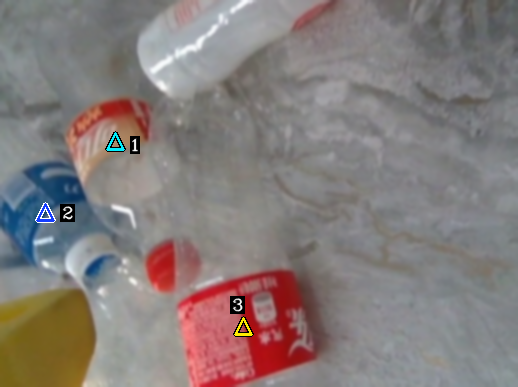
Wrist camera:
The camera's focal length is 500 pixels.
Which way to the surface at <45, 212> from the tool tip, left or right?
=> left
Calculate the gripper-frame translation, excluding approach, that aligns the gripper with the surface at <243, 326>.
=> left by 1.7 in, down by 4.3 in
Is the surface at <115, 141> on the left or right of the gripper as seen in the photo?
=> left
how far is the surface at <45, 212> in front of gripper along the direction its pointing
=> about 8.3 in
